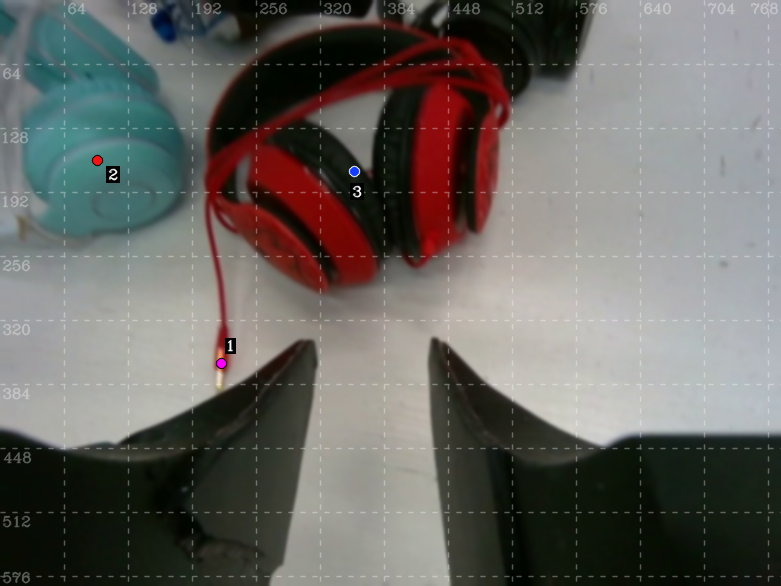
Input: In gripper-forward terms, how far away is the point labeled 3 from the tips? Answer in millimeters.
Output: 98 millimetres.
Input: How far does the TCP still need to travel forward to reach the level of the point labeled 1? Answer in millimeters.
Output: 56 millimetres.
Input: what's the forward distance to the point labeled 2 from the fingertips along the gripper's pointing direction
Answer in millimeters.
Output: 127 millimetres.
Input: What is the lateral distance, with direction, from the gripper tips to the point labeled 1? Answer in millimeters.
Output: 87 millimetres left.
